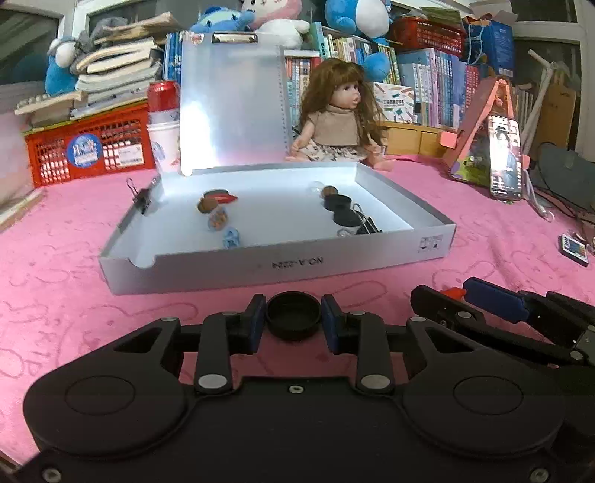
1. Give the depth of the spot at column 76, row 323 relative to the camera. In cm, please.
That's 14.8 cm.
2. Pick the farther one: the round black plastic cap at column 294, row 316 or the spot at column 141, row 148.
The spot at column 141, row 148, I'd say.
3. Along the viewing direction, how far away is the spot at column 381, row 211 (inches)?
About 13.1 in from the camera.
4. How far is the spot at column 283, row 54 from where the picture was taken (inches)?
About 20.6 in.
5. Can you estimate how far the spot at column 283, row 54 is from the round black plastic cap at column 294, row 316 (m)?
Roughly 0.573 m.
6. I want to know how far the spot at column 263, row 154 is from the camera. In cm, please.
52.8 cm from the camera.
